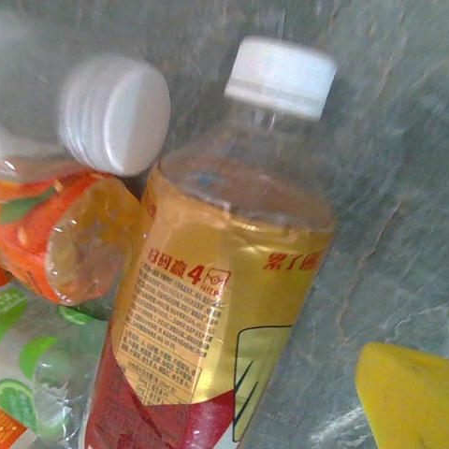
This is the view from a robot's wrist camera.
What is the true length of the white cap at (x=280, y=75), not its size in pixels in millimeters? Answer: 28
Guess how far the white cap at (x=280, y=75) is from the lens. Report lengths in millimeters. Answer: 99
